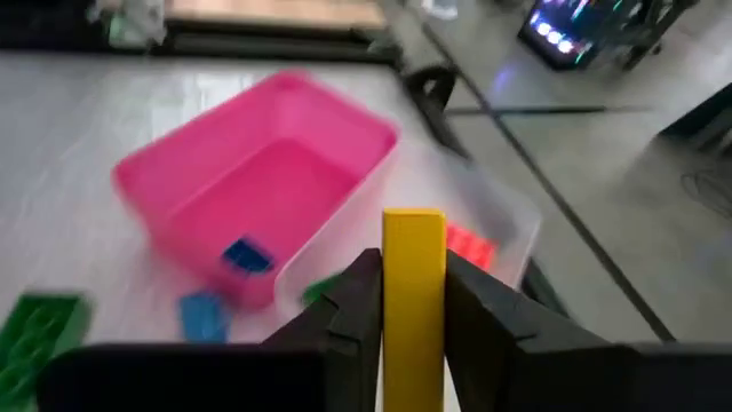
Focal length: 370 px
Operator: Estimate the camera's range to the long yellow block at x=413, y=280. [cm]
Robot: Approximately 8.8 cm
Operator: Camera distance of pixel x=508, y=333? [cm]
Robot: Approximately 6.1 cm
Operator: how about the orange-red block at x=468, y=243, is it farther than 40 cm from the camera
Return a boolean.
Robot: False
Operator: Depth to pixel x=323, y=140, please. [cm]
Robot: Approximately 36.9 cm
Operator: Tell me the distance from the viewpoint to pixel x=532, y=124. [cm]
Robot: Approximately 221.9 cm
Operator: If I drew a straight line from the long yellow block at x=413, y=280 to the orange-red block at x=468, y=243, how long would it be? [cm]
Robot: Approximately 24.2 cm
